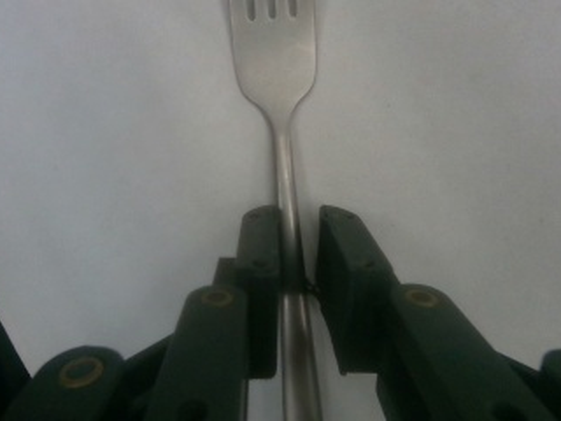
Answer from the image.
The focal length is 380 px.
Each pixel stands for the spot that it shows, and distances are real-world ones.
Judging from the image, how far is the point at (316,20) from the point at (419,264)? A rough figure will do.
8 centimeters

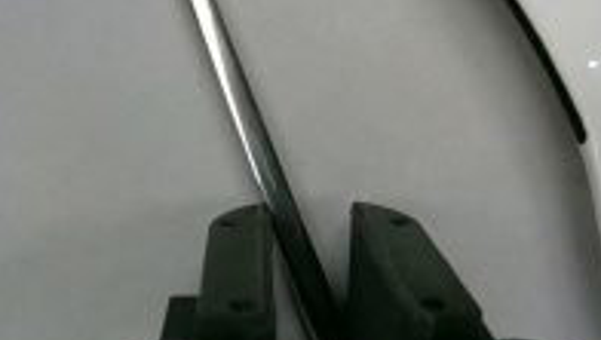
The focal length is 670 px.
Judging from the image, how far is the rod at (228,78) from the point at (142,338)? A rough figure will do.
4 centimeters

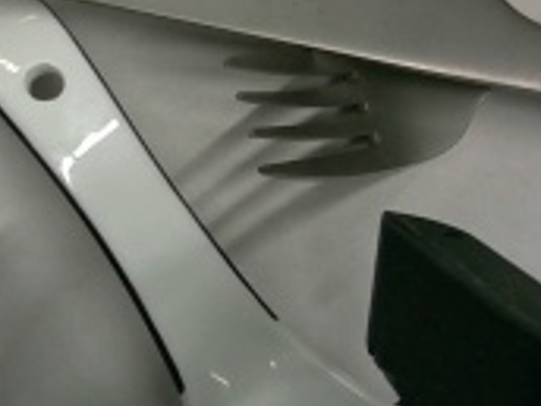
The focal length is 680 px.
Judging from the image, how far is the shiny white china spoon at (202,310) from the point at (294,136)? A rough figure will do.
4 centimeters

